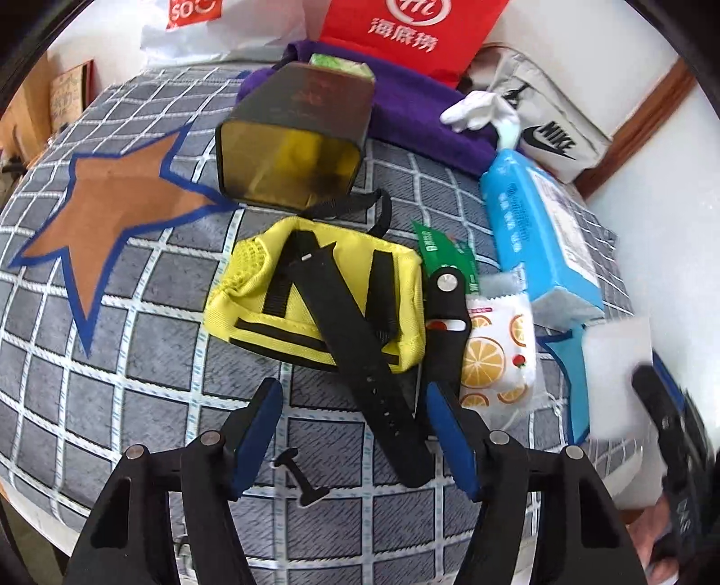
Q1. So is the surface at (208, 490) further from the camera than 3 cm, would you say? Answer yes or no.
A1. Yes.

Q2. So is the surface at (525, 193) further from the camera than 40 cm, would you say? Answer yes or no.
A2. No.

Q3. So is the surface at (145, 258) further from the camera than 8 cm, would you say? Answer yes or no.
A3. Yes.

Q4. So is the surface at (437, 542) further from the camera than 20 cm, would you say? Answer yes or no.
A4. No.

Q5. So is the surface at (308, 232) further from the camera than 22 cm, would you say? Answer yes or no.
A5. No.

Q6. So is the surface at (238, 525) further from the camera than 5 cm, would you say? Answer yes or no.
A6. Yes.

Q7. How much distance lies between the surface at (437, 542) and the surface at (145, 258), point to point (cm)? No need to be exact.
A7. Looks like 23 cm.

